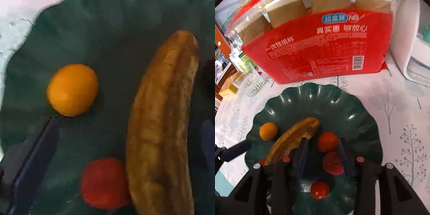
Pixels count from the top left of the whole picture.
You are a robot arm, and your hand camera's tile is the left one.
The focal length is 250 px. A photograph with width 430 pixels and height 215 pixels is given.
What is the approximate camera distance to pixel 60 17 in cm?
18.7

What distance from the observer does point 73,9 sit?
18.9 centimetres

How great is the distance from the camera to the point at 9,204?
2.85 inches

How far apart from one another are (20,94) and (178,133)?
108 mm

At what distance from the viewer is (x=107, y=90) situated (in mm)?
185

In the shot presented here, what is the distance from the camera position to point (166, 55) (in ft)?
0.51

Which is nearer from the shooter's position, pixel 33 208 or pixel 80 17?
pixel 33 208

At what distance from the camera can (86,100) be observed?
16.7 cm

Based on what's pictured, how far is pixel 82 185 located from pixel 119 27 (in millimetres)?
124

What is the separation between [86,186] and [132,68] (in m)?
0.09

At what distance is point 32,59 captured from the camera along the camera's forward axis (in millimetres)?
178

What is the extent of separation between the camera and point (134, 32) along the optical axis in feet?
0.64

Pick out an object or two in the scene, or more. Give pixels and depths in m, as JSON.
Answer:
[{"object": "bumpy red fruit", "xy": [105, 183], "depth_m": 0.142}, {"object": "small orange", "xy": [71, 90], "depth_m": 0.161}, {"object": "brown spotted banana", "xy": [162, 139], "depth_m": 0.133}]

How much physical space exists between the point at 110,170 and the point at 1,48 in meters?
0.14

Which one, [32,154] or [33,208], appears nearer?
[32,154]

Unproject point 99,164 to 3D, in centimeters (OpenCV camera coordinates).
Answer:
(-0.5, 3.3, 14.7)

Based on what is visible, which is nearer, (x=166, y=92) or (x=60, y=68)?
(x=166, y=92)

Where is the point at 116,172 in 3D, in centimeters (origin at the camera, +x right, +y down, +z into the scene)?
(0.5, 3.8, 14.4)
